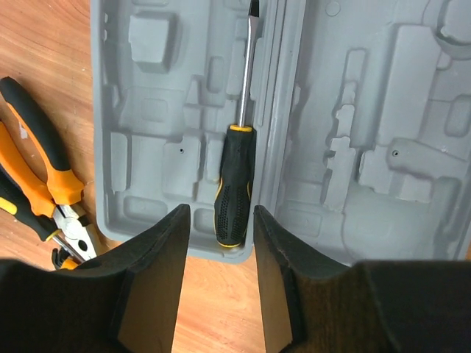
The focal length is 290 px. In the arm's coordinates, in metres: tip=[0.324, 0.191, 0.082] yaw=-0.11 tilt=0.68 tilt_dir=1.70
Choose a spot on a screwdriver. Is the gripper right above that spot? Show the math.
Screwdriver: at (234, 190)
Going straight down, the gripper lands at: (234, 192)
Offset right in the picture ≈ 0.000 m
Offset up in the picture ≈ 0.002 m
Picture right, in the arm's axes = (cos(yaw), sin(yaw)) = (cos(-0.11), sin(-0.11)) = (0.994, -0.110)
Picture up, in the arm's axes = (-sin(yaw), cos(yaw)) = (0.110, 0.994)
Move = offset right × picture right + offset up × picture up = 0.000 × (0.994, -0.110) + 0.002 × (0.110, 0.994) = (0.000, 0.002) m
Goal = tip + move = (0.324, 0.191) + (0.000, 0.002) = (0.324, 0.193) m
Distance to move = √(0.000² + 0.002²) = 0.002 m
Lined up (within 0.02 m)? 0.002 < 0.02, so yes
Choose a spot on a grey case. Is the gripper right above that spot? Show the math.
Grey case: at (360, 90)
Going straight down, the gripper lands at: (234, 192)
Offset right in the picture ≈ 0.075 m
Offset up in the picture ≈ 0.065 m
Picture right, in the arm's axes = (cos(yaw), sin(yaw)) = (cos(-0.11), sin(-0.11)) = (0.994, -0.110)
Picture up, in the arm's axes = (-sin(yaw), cos(yaw)) = (0.110, 0.994)
Move = offset right × picture right + offset up × picture up = 0.075 × (0.994, -0.110) + 0.065 × (0.110, 0.994) = (0.082, 0.056) m
Goal = tip + move = (0.324, 0.191) + (0.082, 0.056) = (0.406, 0.247) m
Distance to move = √(0.082² + 0.056²) = 0.099 m
Lined up (within 0.02 m)? 0.099 ≥ 0.02, so no
